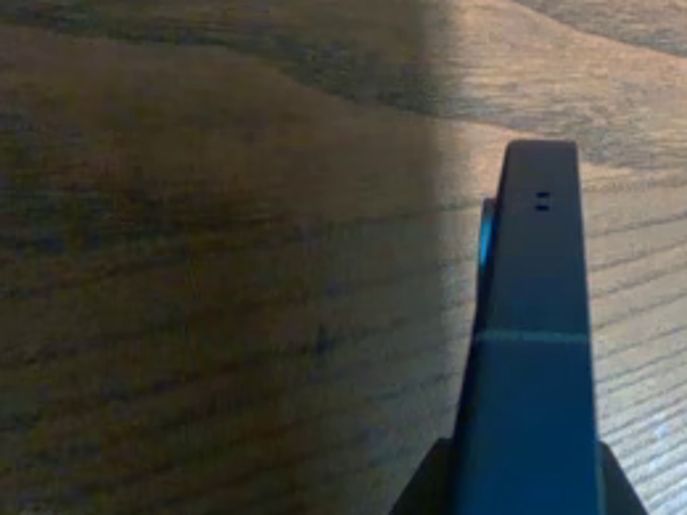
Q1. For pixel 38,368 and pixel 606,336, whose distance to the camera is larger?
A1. pixel 606,336

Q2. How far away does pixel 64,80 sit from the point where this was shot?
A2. 89 millimeters

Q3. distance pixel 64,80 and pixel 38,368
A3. 29 millimeters

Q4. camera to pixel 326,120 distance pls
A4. 105 millimeters

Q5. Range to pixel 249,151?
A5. 101 millimeters

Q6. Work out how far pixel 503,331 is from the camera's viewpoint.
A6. 83 millimeters

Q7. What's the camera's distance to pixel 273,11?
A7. 98 millimeters

